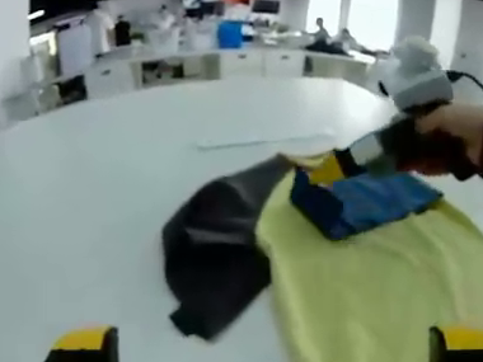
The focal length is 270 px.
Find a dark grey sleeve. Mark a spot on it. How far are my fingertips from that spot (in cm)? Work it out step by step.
Where the fingertips would meet: pixel (266, 320), depth ≈ 12.4 cm
Dark grey sleeve: pixel (216, 254), depth ≈ 26.6 cm
Ahead = object depth - fingertip depth = 26.6 - 12.4 = 14.2 cm
Right of the fingertips ≈ -5.3 cm
Down from the fingertips ≈ -1.2 cm
Straight-line distance = sqrt(ahead^2 + right^2 + down^2) = sqrt(14.2^2 + (-5.3)^2 + (-1.2)^2) = 15.2 cm
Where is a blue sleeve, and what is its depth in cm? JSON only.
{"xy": [364, 200], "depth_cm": 37.4}
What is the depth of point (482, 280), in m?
0.271
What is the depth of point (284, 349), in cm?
20.8
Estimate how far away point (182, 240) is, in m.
0.266
